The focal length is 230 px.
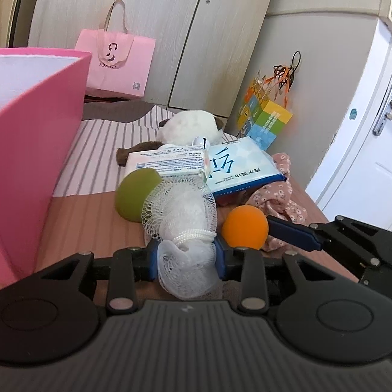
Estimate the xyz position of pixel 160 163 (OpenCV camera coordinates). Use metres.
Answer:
(-0.034, -0.030, 0.209)

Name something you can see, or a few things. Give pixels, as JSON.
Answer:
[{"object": "white mesh puff", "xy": [183, 229]}]

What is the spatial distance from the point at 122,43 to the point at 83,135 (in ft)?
2.159

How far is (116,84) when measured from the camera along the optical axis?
0.722m

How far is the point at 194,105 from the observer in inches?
41.18

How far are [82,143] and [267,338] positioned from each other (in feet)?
0.938

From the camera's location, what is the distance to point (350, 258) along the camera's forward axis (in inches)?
5.12

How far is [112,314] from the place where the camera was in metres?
0.056

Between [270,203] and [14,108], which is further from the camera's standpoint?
[270,203]

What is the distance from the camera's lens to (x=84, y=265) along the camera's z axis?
0.265ft

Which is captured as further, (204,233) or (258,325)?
(204,233)

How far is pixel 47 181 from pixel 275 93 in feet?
2.667

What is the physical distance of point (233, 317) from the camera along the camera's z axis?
0.055m

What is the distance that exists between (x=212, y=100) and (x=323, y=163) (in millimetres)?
665

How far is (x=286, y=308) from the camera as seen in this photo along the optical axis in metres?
0.057

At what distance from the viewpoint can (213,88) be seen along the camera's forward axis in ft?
3.338

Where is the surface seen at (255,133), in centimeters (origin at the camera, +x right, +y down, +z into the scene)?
(21.0, -22.2, 75.9)

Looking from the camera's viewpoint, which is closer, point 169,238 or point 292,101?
point 169,238
